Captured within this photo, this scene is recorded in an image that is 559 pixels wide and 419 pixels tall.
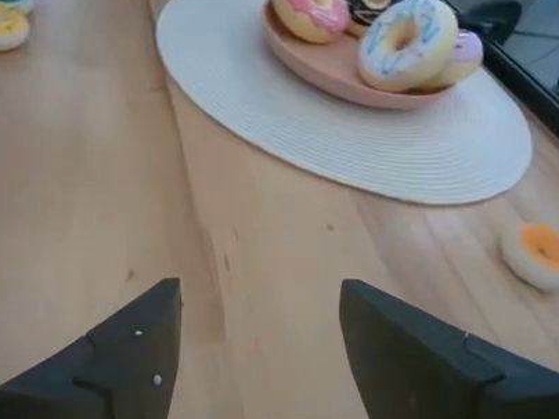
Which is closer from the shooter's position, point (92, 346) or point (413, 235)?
point (92, 346)

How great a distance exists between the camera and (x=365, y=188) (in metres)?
0.329

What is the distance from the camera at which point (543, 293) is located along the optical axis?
31.4cm

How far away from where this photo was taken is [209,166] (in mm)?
301

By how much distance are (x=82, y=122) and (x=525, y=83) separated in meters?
0.457

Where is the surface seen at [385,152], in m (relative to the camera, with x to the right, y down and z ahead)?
(0.081, -0.044, 0.367)

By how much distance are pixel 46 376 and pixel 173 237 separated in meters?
0.198

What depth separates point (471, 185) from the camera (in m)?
0.371

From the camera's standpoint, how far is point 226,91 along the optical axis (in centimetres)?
36.0

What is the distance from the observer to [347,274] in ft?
0.894

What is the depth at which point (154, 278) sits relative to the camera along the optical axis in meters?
0.230

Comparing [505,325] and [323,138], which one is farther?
[323,138]

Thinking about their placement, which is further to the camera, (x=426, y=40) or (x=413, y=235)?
(x=426, y=40)

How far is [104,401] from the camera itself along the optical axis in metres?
0.052

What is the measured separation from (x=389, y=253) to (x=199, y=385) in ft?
0.495

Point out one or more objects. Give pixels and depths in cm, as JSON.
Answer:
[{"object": "pale pink dish", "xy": [341, 72], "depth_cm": 41.5}]

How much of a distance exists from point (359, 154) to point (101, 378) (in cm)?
31.6

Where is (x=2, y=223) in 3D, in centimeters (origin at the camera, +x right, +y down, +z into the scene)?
(-14.7, 0.7, 22.3)
